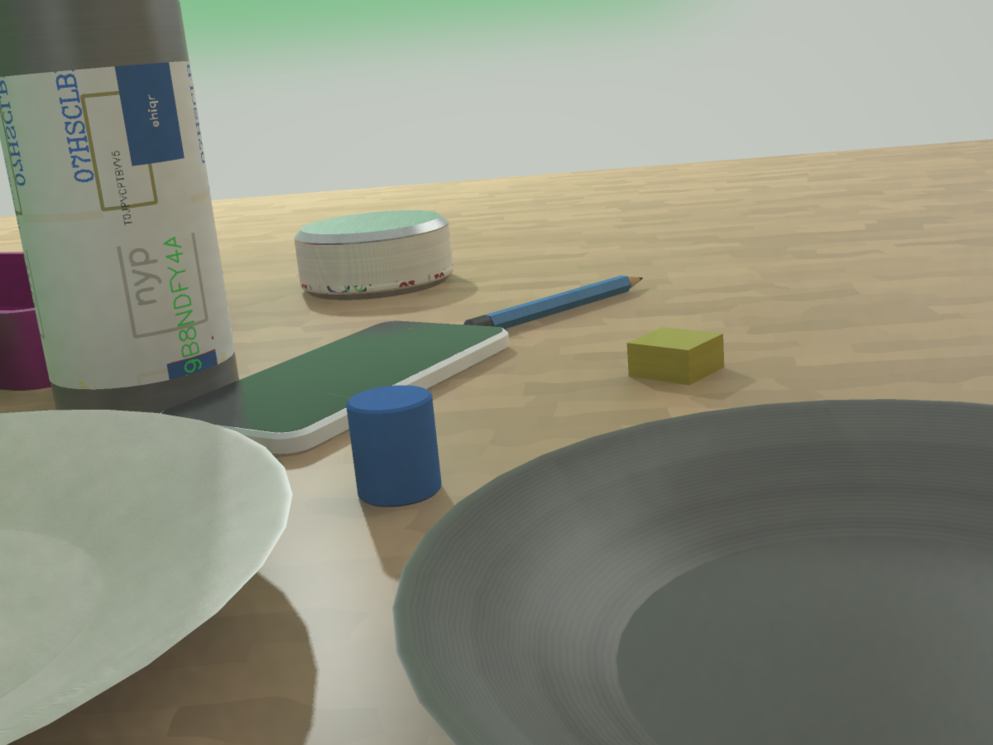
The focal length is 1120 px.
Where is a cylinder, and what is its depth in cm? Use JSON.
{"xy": [394, 445], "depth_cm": 30.8}
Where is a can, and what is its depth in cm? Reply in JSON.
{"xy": [374, 254], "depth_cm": 57.9}
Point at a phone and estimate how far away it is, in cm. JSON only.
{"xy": [335, 372], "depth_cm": 42.4}
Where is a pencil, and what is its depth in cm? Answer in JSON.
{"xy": [555, 303], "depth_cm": 51.5}
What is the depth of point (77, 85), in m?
0.38
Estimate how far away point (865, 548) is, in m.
0.26
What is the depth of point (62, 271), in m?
0.39
